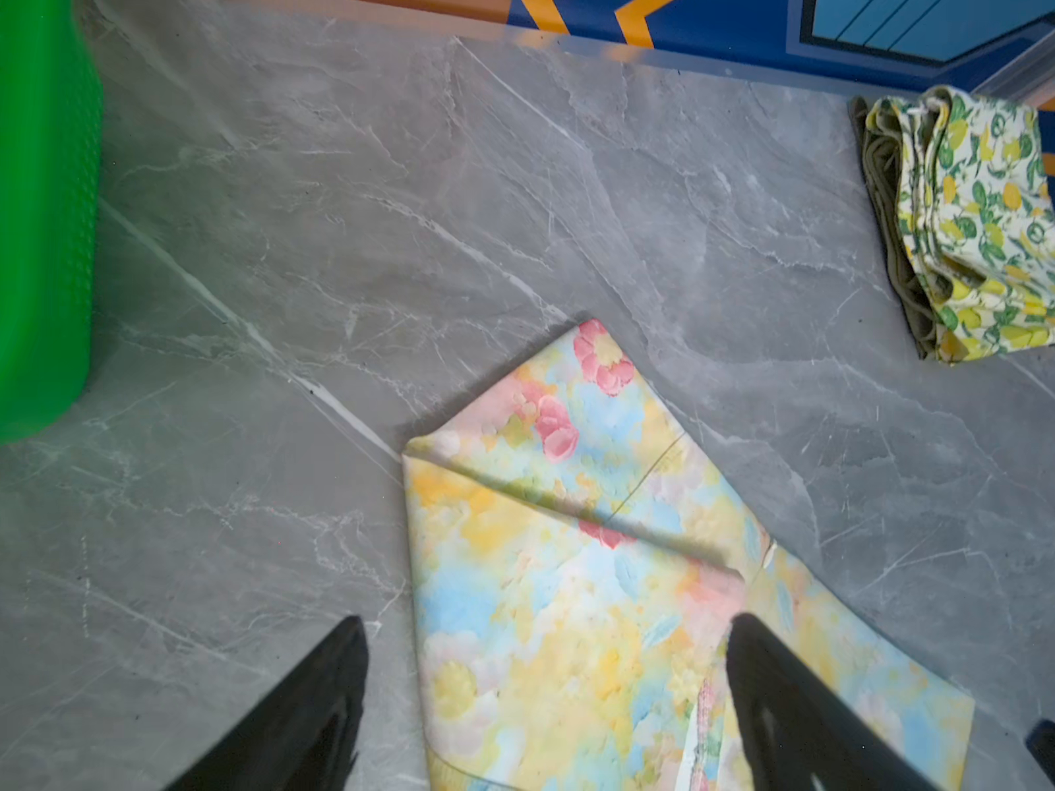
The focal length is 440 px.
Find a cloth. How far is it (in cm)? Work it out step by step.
Location: (978, 232)
Opposite edges: (934, 88), (1005, 351)
Size in pixels = √((1005 - 934)² + (351 - 88)²) = 272 px
Physical size ≈ 21.7 cm
Distance = focal length × physical size / size in pixels = 440 × 21.7 / 272 = 35.1 cm
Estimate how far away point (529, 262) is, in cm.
29.9
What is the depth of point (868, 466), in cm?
35.1
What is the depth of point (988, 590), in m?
0.362
